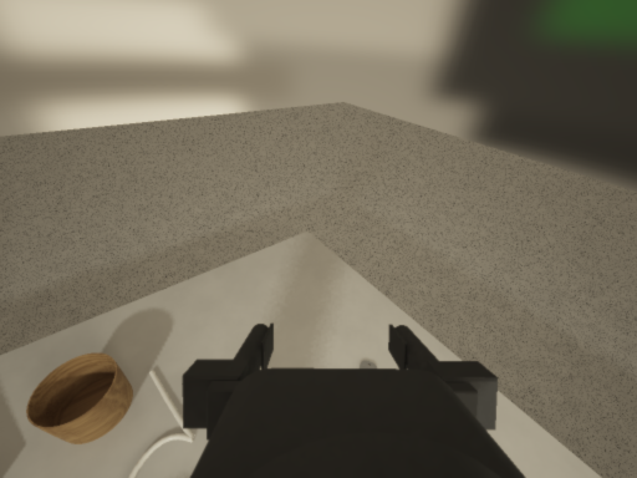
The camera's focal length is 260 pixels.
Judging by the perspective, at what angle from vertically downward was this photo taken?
52 deg.
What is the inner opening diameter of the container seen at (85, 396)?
0.074 meters.
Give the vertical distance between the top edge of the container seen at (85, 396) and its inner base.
0.056 meters.
